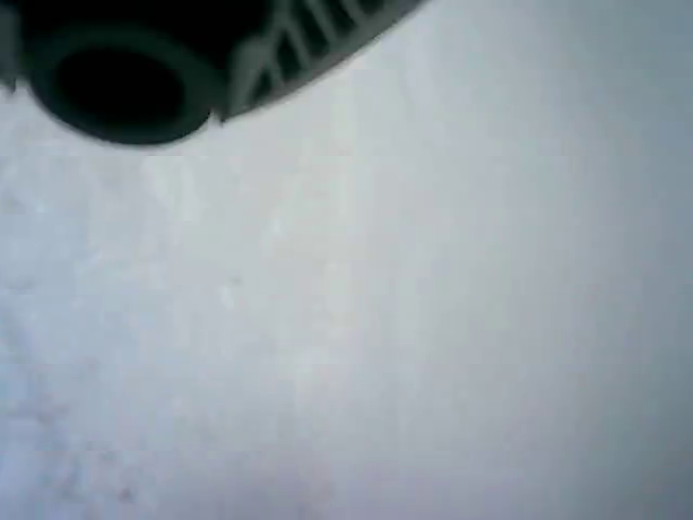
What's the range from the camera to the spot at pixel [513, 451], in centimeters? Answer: Approx. 25.9 centimeters
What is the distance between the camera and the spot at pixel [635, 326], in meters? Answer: Approx. 0.234 meters
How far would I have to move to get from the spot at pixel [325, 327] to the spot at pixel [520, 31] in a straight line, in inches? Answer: Approx. 6.0 inches
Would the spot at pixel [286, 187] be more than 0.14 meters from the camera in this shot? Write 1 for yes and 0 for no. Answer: 1
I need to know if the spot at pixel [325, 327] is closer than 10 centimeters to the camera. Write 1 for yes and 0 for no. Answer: 0
